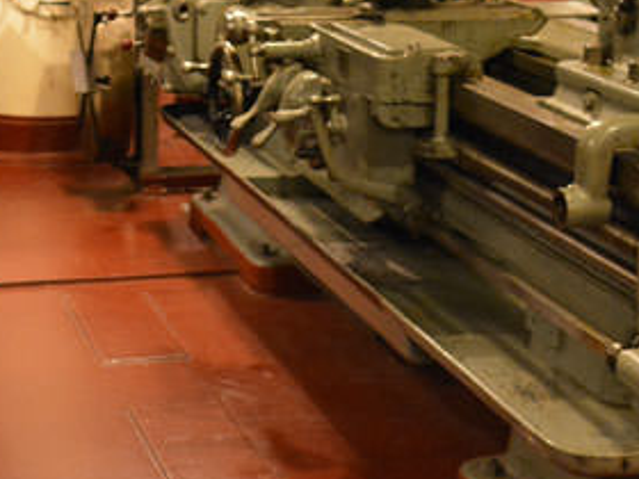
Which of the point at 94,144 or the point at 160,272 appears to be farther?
the point at 94,144

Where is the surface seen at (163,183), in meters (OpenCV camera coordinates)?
(-0.64, -0.23, 6.60)

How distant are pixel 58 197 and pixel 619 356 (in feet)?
11.7

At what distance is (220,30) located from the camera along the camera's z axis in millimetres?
5477

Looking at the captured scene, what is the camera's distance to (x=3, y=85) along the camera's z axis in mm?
6936

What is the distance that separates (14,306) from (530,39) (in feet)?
6.04

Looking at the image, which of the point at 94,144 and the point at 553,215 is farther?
the point at 94,144

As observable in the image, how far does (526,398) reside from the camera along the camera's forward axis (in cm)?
350

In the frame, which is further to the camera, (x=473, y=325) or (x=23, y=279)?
(x=23, y=279)

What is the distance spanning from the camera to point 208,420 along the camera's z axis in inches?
169

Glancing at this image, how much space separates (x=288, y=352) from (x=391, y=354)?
30 centimetres

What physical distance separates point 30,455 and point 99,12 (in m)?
3.01

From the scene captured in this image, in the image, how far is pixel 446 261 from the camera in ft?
14.6

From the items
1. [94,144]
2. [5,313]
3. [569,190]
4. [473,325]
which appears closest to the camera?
[569,190]

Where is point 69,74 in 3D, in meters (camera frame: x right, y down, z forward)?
(-1.08, -0.71, 6.94)

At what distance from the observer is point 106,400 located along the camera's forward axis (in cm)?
442

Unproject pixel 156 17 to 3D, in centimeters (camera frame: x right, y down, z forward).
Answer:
(-58, -79, 575)

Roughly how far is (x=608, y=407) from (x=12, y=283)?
2507 mm

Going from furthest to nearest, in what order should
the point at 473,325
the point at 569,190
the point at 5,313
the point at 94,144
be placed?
the point at 94,144, the point at 5,313, the point at 473,325, the point at 569,190

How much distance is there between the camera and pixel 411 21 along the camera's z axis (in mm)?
4381

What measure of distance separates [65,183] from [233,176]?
55.7 inches

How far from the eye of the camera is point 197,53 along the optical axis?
218 inches

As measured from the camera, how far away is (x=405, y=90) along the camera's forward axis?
4029mm
